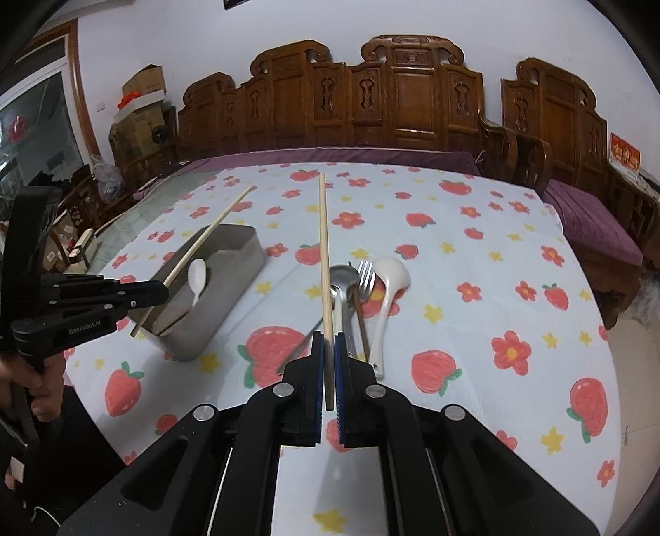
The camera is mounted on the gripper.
**The point at x=280, y=76: how much farther than the point at x=309, y=314 (cm)? Roughly is fine. Say it as you would aloud.**
eighty-two centimetres

**How far back from the lens is the point at x=262, y=76 (cm)? Roughly is fine. Say it as you would aloud.**
one hundred fifteen centimetres

**distance camera the point at x=235, y=334
[cm] Roughly is fine. Say it as you would aloud.**
twenty-nine centimetres

**From the camera's viewpoint, is the point at x=268, y=128 closer in than the point at x=251, y=386? True or false?**
false

**From this vantage point, how far off is the point at x=232, y=95 (cm)? Roughly is fine. Say it as you would aloud.**
one hundred twenty-seven centimetres

**Judging from the image, how far is the point at x=251, y=386 from the point at x=235, y=334 (cm)? Roughly is fine. Say it as you would aloud.**
eight centimetres

